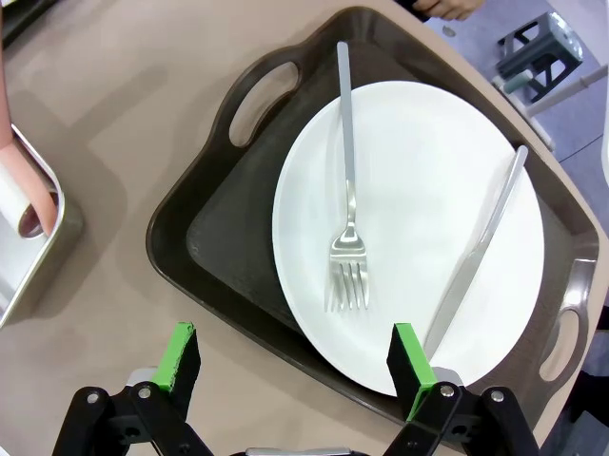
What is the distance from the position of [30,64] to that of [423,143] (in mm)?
366

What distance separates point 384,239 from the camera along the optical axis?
0.25 metres

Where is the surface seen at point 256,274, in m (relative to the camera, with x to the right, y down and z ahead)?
(-0.034, 0.028, 0.239)

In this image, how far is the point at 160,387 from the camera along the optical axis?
9.1cm

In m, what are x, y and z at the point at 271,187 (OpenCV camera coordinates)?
(-0.024, -0.034, 0.251)

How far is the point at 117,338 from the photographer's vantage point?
0.22 m

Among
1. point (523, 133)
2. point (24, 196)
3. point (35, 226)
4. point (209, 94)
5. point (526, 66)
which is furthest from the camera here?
point (526, 66)

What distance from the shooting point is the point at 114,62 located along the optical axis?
9.37 inches

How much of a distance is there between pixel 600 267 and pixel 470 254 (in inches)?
10.08

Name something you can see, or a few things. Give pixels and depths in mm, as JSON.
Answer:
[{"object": "metal fork", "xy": [350, 248], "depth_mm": 243}]

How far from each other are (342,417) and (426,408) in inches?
7.38

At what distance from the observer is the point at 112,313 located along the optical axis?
22.0 cm

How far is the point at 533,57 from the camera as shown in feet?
3.90

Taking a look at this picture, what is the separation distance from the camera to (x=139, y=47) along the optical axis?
0.24m

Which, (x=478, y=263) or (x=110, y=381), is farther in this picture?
(x=478, y=263)

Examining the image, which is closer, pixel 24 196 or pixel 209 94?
pixel 24 196

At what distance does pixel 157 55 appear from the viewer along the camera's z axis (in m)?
0.25

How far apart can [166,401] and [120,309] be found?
0.17 m
